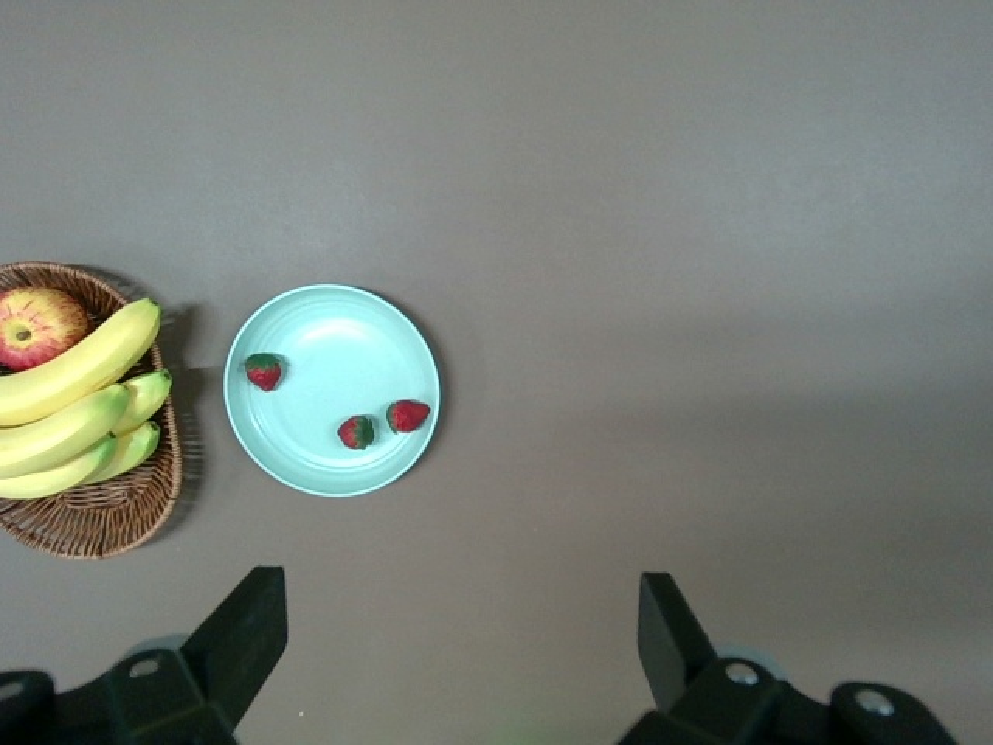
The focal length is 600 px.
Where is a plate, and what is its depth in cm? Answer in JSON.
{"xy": [334, 334], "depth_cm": 56.4}
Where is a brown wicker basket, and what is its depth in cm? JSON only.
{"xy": [95, 522], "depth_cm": 58.4}
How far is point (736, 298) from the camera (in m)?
0.562
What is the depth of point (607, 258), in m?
0.555
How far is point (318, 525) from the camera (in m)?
0.602
